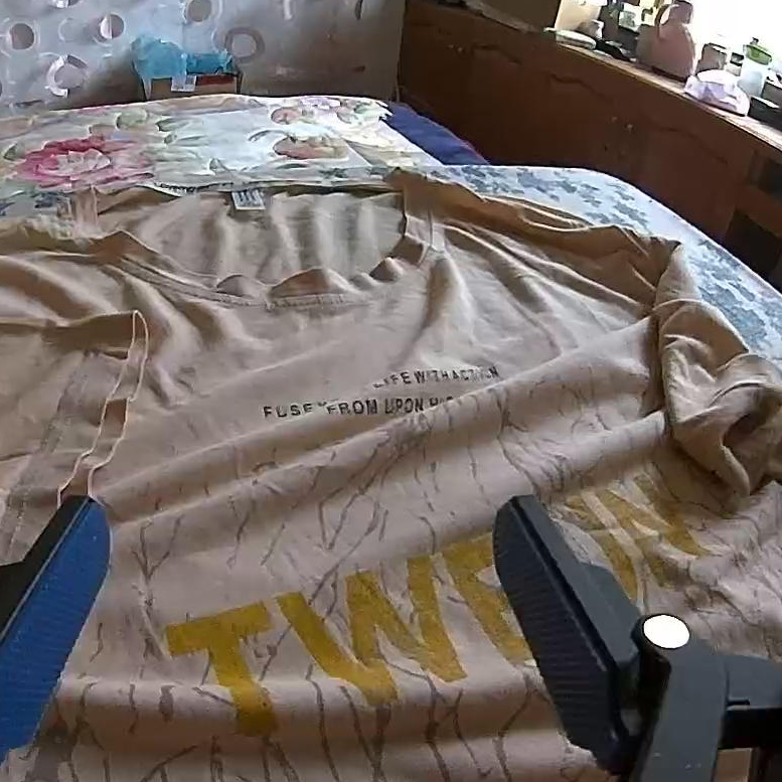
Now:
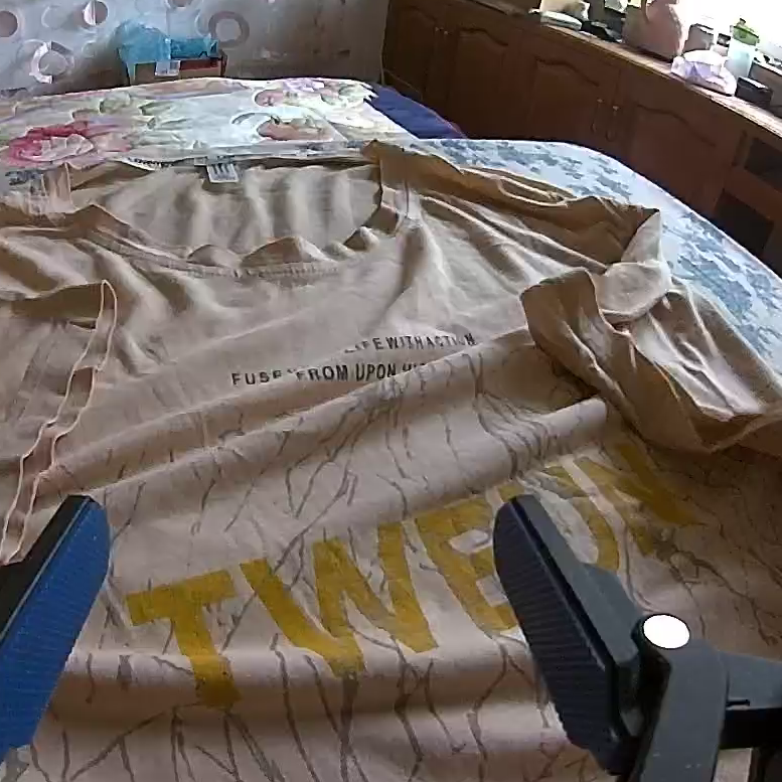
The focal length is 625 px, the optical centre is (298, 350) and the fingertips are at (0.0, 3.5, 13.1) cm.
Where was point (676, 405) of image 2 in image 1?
[695, 438]
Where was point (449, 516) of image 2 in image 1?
[476, 550]
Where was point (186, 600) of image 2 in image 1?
[224, 632]
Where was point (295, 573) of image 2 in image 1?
[328, 605]
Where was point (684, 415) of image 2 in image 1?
[702, 447]
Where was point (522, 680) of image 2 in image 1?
[546, 708]
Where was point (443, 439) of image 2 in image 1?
[469, 473]
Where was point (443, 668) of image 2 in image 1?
[471, 697]
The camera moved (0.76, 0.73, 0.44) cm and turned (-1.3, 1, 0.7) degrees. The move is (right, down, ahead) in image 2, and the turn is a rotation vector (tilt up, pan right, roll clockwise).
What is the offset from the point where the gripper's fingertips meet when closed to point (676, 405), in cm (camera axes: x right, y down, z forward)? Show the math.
In image 1: (695, 438)
Lens distortion: too large to triangulate
Depth by eye ≈ 20.3 cm
Right of the camera ≈ 14.2 cm
Down from the camera ≈ 2.0 cm
From the fingertips = (right, down, depth) − fingertips = (14.2, 2.0, 20.3) − (0.0, 3.5, 13.1) = (14.2, -1.5, 7.2) cm
Between the fingers? no
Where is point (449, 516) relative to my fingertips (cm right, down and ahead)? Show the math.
In image 1: (476, 550)
Lens distortion: too large to triangulate
Depth by eye ≈ 18.1 cm
Right of the camera ≈ 4.6 cm
Down from the camera ≈ 5.0 cm
From the fingertips = (right, down, depth) − fingertips = (4.6, 5.0, 18.1) − (0.0, 3.5, 13.1) = (4.6, 1.5, 5.0) cm
Between the fingers? no
